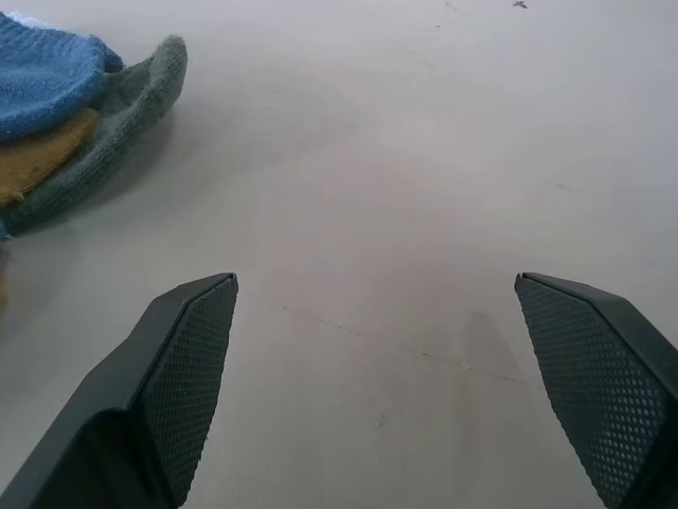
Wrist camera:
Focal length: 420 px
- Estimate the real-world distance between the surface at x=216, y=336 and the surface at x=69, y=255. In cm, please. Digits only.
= 7.2
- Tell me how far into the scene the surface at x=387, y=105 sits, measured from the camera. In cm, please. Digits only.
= 16.5
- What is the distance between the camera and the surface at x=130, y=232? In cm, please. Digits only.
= 13.0
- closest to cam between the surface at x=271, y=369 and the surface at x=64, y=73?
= surface at x=271, y=369
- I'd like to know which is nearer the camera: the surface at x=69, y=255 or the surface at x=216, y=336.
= surface at x=216, y=336
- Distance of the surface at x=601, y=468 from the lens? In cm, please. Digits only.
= 6.9
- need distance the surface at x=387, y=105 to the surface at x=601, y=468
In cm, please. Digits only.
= 13.7
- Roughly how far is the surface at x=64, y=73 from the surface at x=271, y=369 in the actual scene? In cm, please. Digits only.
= 13.9
